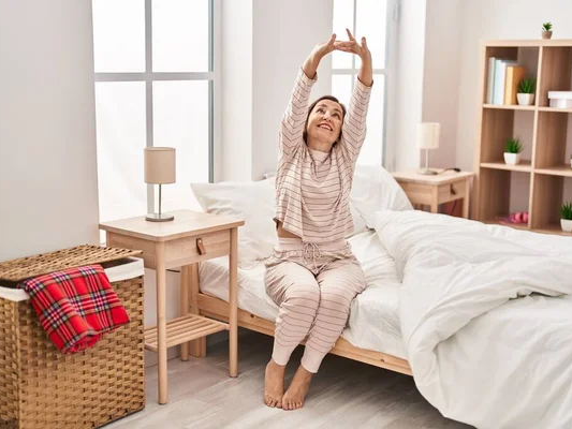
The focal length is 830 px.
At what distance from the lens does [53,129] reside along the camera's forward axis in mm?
2990

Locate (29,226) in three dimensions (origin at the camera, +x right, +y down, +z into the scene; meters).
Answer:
(-0.90, 0.04, 2.94)

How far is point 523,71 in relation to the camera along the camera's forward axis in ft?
15.3

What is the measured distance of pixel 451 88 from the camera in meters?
5.10

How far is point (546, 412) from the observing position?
254 cm

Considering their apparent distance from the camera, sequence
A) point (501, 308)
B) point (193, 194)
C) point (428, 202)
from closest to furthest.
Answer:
point (501, 308) → point (193, 194) → point (428, 202)

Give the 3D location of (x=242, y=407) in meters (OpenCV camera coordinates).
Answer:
(-0.16, 0.71, 3.08)

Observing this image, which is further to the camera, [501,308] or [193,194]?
[193,194]

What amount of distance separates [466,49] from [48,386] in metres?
3.40

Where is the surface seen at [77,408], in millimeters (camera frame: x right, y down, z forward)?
(-694, 646, 2791)

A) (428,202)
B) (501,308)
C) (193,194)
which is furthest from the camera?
(428,202)

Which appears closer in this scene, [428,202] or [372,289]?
[372,289]

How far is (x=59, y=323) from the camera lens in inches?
101

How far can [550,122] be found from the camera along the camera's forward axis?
457cm

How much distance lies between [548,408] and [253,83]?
2002 millimetres

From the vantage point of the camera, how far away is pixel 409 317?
9.27 ft

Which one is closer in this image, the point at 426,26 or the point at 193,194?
the point at 193,194

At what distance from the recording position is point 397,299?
9.87 feet

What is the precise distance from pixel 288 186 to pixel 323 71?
118 cm

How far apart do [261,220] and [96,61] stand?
95cm

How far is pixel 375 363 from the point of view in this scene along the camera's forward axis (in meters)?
3.04

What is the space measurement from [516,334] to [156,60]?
1910 millimetres

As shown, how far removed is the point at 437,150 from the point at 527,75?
693 millimetres
